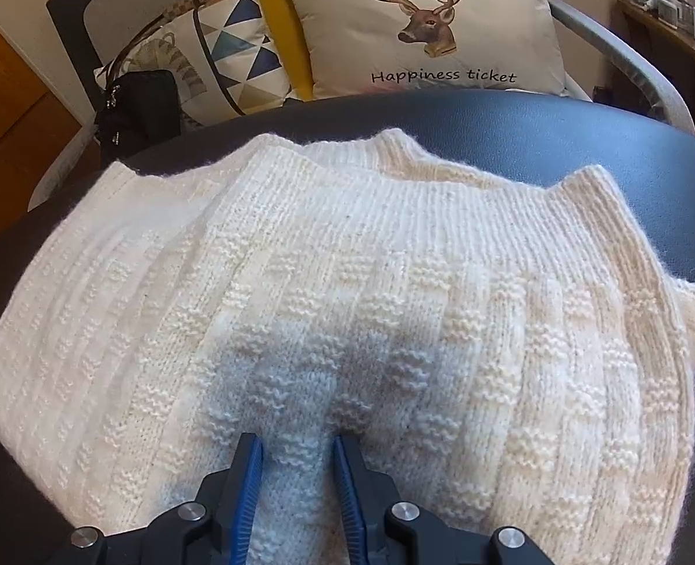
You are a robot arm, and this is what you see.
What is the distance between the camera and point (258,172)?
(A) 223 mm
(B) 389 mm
(A) 223 mm
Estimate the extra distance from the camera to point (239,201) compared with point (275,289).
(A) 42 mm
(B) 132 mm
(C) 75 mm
(A) 42 mm
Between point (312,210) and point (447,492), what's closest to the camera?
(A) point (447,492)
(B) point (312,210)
(A) point (447,492)
